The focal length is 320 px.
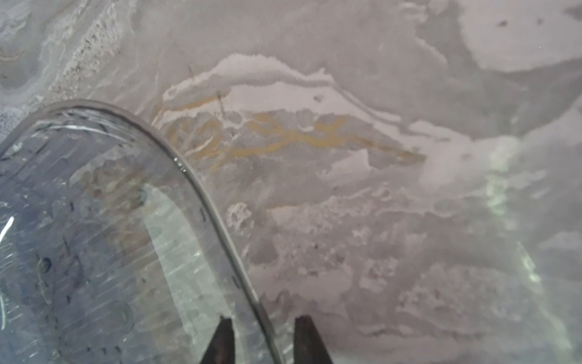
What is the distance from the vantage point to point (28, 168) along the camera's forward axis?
0.133m

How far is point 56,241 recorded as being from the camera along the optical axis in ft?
0.442

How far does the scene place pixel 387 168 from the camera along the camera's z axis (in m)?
0.090

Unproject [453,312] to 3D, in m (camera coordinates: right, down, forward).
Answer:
(0.041, 0.031, 0.091)

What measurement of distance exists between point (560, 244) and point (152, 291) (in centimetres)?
12.3

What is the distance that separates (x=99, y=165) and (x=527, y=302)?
0.459 ft

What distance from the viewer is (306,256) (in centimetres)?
10.1

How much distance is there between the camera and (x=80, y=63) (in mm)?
118

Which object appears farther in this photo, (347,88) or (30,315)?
(30,315)

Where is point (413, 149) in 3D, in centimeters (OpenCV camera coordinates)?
(3.1, -0.8, 8.7)

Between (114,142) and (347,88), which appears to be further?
(114,142)

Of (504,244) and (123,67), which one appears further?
(123,67)

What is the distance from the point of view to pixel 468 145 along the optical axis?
8.4 cm

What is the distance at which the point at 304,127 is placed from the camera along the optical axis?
0.312 feet

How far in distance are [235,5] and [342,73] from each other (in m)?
0.040

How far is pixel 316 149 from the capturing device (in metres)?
0.095

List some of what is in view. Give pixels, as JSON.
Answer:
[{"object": "translucent glass plate", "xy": [98, 269]}]
